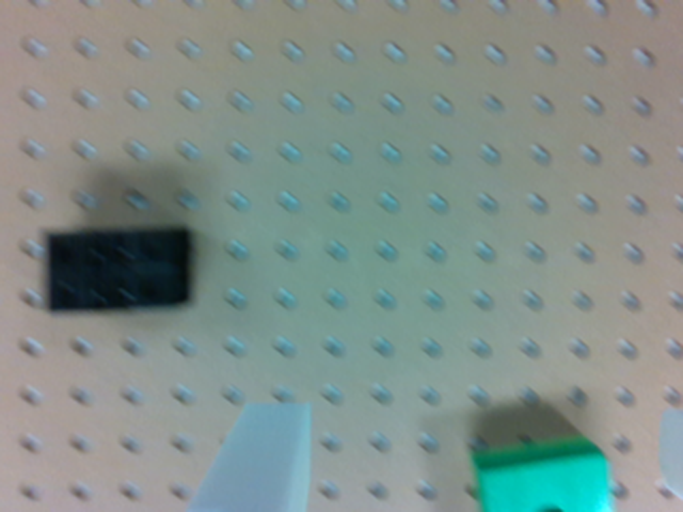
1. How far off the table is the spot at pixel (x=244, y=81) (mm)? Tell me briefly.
Its height is 0 mm.
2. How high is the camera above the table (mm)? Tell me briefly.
The camera is at 335 mm.
